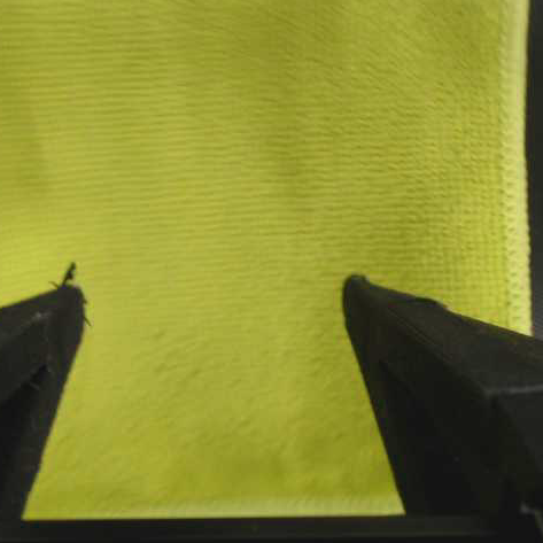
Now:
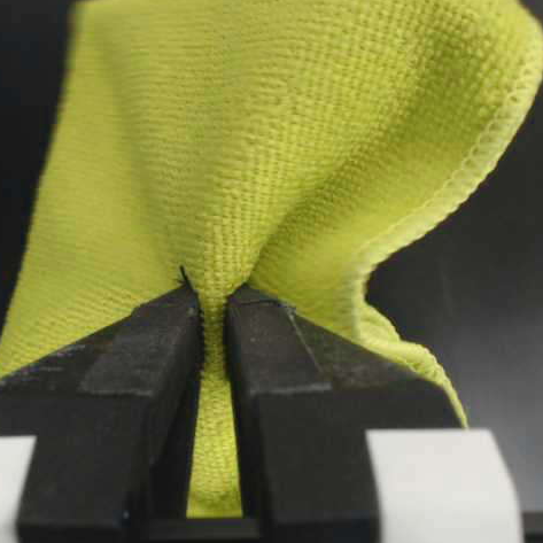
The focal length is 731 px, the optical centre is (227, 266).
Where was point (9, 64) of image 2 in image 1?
out of view
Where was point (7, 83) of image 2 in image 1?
out of view
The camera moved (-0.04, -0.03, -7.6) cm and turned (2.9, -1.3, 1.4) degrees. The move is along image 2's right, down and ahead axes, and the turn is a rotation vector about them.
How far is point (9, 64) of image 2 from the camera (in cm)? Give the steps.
In image 1: out of view, so can't triangulate
Depth by eye ~ 23.4 cm
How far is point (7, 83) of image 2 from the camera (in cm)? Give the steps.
In image 1: out of view, so can't triangulate
Depth by eye ~ 23.5 cm
